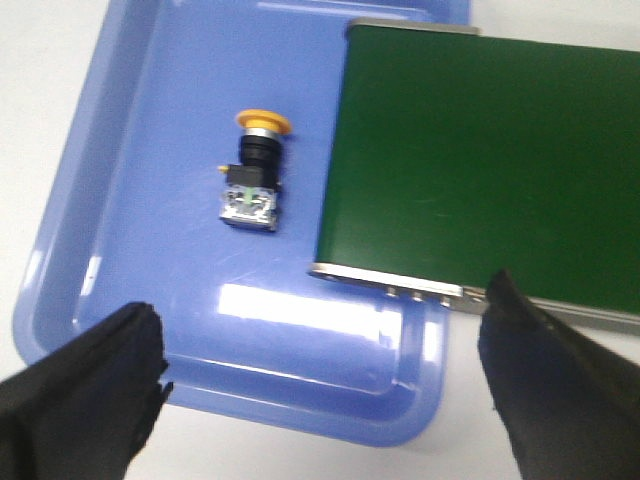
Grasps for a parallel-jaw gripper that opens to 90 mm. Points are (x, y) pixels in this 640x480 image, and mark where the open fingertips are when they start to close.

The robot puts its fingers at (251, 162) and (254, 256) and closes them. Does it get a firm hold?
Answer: No

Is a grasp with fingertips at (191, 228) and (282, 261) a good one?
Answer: No

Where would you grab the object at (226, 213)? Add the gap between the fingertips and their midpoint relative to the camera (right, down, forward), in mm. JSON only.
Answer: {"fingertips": [[211, 172], [299, 180]], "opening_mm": 62, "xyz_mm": [-45, -30, 338]}

